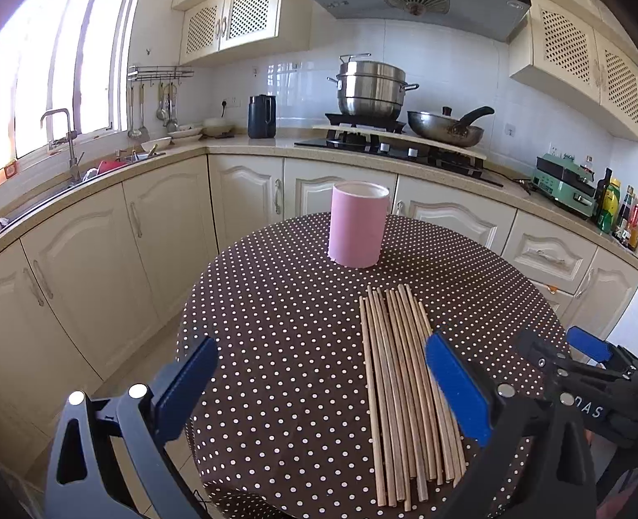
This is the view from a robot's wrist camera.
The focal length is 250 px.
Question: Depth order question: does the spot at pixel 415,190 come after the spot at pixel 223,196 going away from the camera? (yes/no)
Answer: No

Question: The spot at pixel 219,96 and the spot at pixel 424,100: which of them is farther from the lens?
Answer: The spot at pixel 219,96

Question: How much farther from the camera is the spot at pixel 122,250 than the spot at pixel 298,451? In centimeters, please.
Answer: 57.3 centimetres

